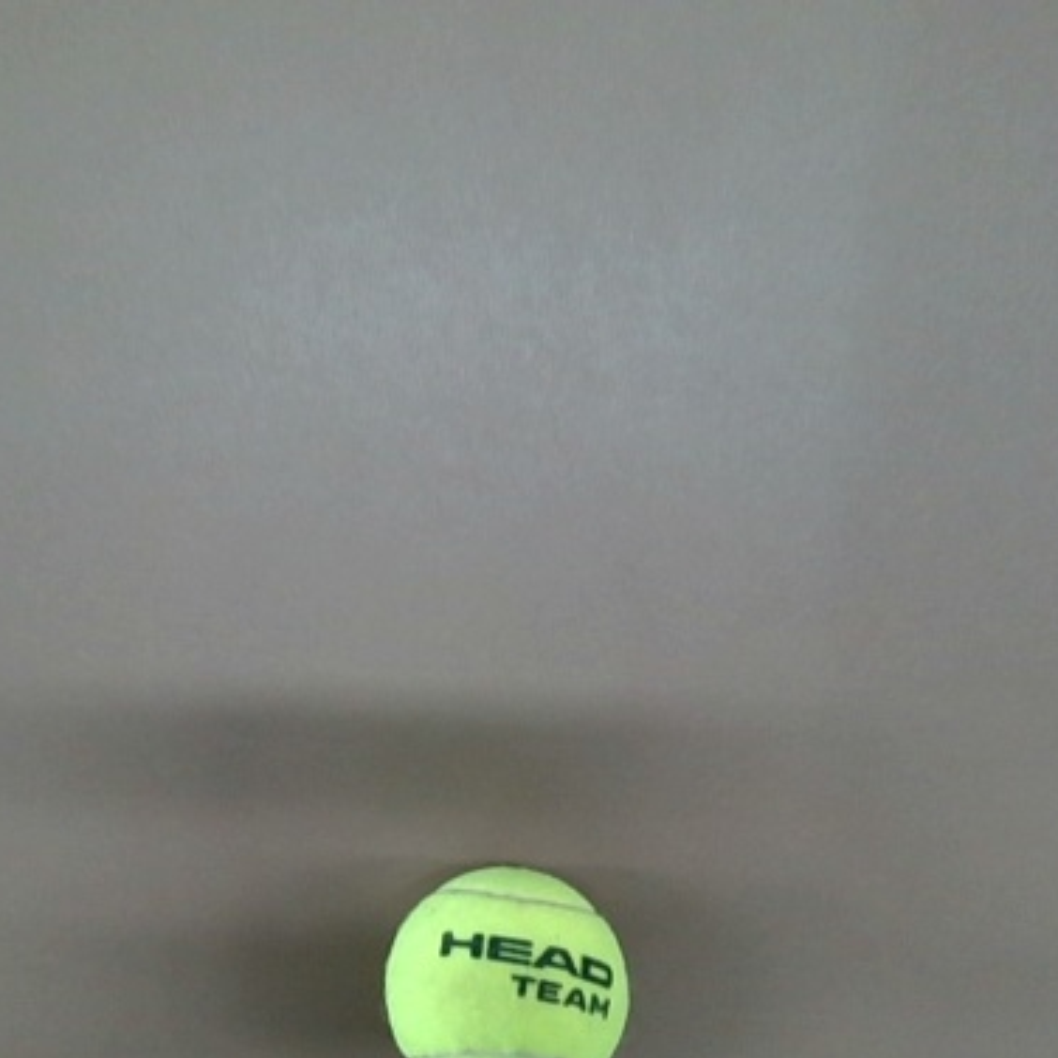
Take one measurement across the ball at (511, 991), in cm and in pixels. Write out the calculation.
Physical span ~ 6.5 cm
Edges: (384, 991), (628, 991)
Apparent span = 628 - 384 = 244 px
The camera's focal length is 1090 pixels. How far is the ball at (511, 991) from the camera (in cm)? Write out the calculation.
Distance from the camera = focal length * physical span / apparent span = 1090 * 6.5 / 244 = 29.0 cm
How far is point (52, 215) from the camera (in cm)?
29.6
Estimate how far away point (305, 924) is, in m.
0.33
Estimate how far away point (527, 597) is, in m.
0.31
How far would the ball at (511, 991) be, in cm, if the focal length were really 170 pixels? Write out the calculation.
Distance from the camera = focal length * physical span / apparent span = 170 * 6.5 / 244 = 4.5 cm
